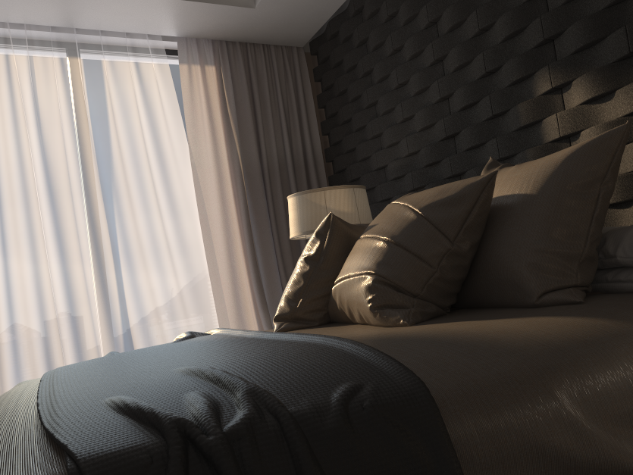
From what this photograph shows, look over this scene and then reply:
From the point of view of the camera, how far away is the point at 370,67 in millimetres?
4040

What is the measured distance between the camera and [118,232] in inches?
167

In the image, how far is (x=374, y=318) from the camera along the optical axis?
1853 mm

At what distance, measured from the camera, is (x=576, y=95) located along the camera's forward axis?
2486 mm

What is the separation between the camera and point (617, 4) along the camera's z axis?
2.28 m

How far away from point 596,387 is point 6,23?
3.90m

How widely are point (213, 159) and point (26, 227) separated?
4.03ft

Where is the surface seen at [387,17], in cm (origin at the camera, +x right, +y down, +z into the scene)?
(41, -126, 377)

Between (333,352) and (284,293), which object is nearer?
(333,352)

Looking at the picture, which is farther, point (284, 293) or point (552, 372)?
point (284, 293)

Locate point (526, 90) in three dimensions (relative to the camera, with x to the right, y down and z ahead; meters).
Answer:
(0.90, -0.63, 2.78)

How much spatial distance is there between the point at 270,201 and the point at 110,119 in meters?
1.15

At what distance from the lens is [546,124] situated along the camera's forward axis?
266 centimetres

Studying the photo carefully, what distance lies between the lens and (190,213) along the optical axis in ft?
14.5

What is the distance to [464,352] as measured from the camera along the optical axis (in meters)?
1.32

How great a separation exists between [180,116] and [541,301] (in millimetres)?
3291

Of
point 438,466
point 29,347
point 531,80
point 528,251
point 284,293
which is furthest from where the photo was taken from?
point 29,347

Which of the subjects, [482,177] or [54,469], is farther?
[482,177]

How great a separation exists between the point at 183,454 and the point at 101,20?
370cm

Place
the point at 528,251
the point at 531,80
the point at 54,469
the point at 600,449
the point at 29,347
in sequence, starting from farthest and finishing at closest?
the point at 29,347
the point at 531,80
the point at 528,251
the point at 600,449
the point at 54,469

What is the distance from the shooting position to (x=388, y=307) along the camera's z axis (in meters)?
1.84

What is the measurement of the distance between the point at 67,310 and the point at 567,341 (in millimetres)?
3343

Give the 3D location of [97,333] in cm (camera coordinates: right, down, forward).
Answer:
(-130, 57, 410)
